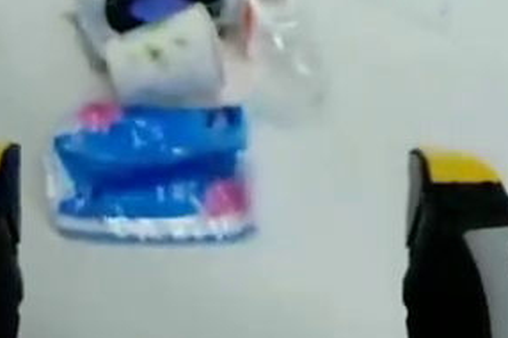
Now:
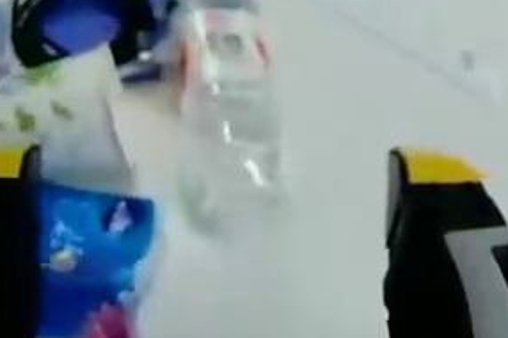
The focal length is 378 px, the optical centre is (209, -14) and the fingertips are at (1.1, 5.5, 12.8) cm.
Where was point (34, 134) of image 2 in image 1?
[163, 60]
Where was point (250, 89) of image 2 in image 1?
[297, 27]
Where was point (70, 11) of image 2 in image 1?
out of view
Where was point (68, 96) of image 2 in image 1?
[184, 34]
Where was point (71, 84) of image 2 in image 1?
[186, 27]
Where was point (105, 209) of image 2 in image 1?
[207, 118]
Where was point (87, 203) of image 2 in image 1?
[193, 117]
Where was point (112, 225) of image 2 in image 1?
[214, 123]
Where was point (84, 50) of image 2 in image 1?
[184, 10]
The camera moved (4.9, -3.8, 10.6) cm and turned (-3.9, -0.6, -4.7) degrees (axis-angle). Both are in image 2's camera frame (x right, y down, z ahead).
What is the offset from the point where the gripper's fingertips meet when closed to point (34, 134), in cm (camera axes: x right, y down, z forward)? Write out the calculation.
Same point in image 1: (163, 60)
Lens distortion: too large to triangulate
Estimated depth ≈ 15.1 cm
Right of the camera ≈ -8.0 cm
Down from the camera ≈ 6.8 cm
From the fingertips = (right, down, depth) - fingertips = (-8.0, 6.8, 15.1) - (1.1, 5.5, 12.8) = (-9.1, 1.3, 2.3) cm
If I closed now, would that point be between the fingertips? no
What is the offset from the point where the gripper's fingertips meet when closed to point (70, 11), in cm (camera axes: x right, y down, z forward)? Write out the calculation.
Same point in image 1: out of view, so can't triangulate
Estimated depth ≈ 27.2 cm
Right of the camera ≈ -10.5 cm
Down from the camera ≈ 1.9 cm
From the fingertips = (right, down, depth) - fingertips = (-10.5, 1.9, 27.2) - (1.1, 5.5, 12.8) = (-11.6, -3.6, 14.4) cm
If I closed now, would that point be between the fingertips? no
